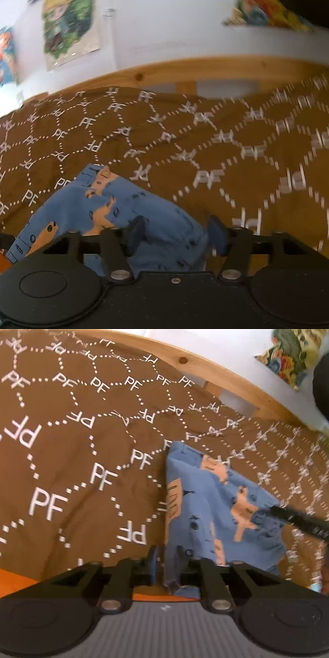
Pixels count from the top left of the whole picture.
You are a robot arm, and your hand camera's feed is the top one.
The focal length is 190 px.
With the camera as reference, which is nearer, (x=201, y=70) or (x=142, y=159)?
(x=142, y=159)

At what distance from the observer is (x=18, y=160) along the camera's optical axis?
11.70 inches

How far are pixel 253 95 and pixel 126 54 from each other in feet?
1.174

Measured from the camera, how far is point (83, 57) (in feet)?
1.603

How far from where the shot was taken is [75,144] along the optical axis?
0.365 m

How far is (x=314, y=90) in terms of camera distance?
0.239 metres

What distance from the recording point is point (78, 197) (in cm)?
19.0

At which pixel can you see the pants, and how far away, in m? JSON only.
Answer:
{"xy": [85, 210], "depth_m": 0.176}

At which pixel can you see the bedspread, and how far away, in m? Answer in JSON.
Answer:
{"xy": [250, 164], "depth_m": 0.211}

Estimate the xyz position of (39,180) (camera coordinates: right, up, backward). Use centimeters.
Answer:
(-22.9, -2.6, -28.9)

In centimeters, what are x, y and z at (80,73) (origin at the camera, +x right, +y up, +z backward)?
(-27.7, 29.9, -51.7)

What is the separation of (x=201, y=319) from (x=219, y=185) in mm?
177

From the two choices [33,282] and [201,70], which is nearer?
[33,282]

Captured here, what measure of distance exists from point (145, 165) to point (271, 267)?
24.3 centimetres

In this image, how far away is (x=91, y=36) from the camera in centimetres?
44.6

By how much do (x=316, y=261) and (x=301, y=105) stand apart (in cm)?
28.4

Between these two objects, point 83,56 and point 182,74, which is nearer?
point 182,74

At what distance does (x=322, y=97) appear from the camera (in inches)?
8.60

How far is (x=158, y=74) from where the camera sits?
1.321ft
